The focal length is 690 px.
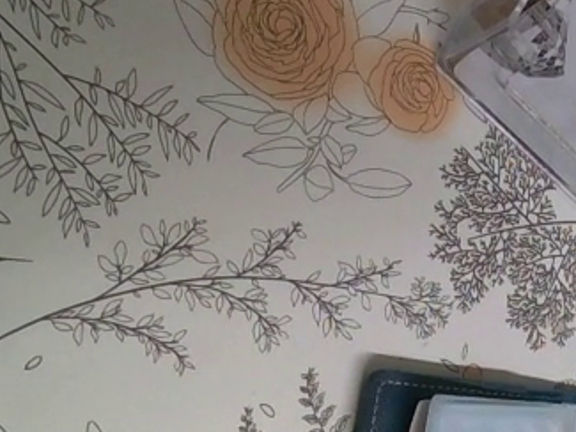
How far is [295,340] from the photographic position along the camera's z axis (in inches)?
7.36

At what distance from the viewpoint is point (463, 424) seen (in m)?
0.194

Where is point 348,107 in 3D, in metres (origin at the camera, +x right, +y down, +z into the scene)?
(0.017, -0.030, 0.195)

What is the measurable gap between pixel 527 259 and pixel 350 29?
92 millimetres

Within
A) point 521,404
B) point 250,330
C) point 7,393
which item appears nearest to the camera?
point 7,393

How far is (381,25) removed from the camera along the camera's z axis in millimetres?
199

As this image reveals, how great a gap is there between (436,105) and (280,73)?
4.9cm

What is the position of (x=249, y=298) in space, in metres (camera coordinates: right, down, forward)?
(-0.010, 0.022, 0.183)

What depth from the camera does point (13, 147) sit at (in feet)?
0.537

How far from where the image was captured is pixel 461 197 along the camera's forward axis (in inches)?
8.19

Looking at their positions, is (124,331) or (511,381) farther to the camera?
(511,381)

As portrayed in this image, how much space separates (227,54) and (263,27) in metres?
0.012

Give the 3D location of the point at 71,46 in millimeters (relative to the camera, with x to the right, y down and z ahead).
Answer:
(-48, -38, 169)

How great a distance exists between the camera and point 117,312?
0.171 metres

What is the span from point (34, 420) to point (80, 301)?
29 mm

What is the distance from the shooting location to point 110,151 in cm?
17.1

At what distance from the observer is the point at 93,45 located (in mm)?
171

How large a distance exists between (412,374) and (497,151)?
2.96 inches

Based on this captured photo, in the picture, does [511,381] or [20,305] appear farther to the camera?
[511,381]

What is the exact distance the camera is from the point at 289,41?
18.8 cm

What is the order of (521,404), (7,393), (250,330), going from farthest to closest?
1. (521,404)
2. (250,330)
3. (7,393)

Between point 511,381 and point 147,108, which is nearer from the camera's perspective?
point 147,108

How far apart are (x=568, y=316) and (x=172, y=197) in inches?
5.41
